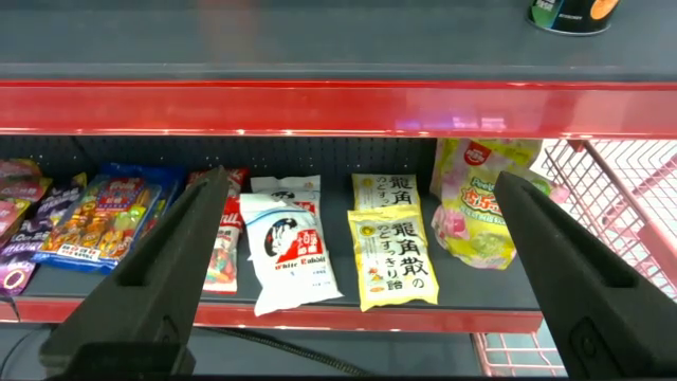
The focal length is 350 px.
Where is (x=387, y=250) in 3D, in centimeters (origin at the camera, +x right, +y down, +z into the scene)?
(7.3, 7.8, 50.9)

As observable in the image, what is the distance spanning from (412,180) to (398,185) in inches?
1.11

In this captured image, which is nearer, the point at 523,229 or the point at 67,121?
the point at 523,229

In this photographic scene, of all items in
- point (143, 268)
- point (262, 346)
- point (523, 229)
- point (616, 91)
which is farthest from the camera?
point (262, 346)

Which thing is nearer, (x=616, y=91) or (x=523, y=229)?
(x=523, y=229)

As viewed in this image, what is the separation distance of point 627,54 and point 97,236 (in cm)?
64.0

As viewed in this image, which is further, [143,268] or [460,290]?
[460,290]

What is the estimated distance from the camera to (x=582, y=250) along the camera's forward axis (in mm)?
92

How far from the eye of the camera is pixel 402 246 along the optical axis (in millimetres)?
514

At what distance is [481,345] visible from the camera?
28.38 inches

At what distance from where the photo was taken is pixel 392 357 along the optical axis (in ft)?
2.335

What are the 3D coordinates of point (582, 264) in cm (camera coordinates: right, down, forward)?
(6.0, 1.6, 8.5)

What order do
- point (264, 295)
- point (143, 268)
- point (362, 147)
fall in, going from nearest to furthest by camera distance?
point (143, 268), point (264, 295), point (362, 147)

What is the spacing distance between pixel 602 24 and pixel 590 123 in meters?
0.079

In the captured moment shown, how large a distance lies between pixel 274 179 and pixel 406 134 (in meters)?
0.399

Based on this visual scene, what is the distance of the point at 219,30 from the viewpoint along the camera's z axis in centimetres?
26.2

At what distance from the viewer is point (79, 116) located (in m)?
0.230

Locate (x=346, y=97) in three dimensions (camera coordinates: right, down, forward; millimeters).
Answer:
(5, -62, 217)

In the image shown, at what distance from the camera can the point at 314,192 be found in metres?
0.592

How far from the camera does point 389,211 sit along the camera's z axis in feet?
1.833

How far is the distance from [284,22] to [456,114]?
150 millimetres

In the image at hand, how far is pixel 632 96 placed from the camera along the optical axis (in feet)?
0.704

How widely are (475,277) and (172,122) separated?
449 millimetres
